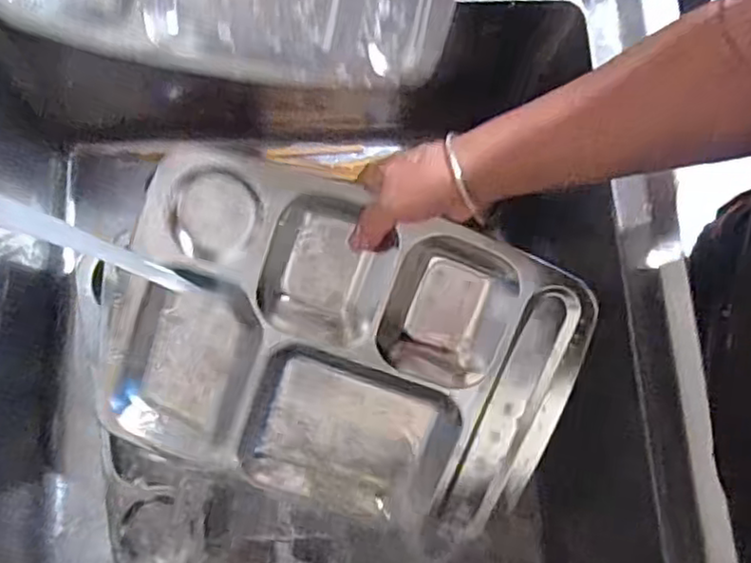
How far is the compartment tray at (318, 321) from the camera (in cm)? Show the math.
Endpoints: (101, 269), (556, 422)
Physical span ≈ 37.8 cm
Span in the image = √((556 - 101)² + (422 - 269)²) = 480 px
Focal length ≈ 670 px
Distance from the camera = focal length × physical span / span in the image = 670 × 37.8 / 480 = 52.8 cm
